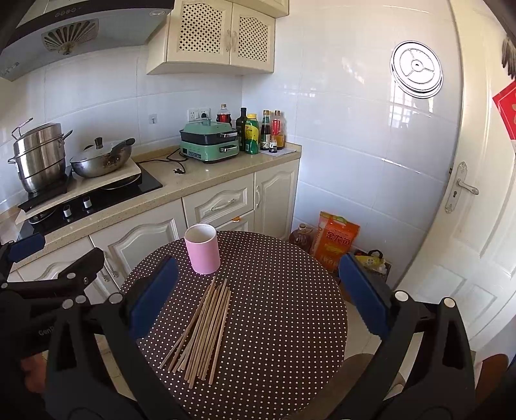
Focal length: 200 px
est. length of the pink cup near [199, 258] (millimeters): 134
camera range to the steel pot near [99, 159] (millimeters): 566
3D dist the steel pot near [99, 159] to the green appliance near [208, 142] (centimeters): 54
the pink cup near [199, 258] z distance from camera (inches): 18
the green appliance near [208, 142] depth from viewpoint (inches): 37
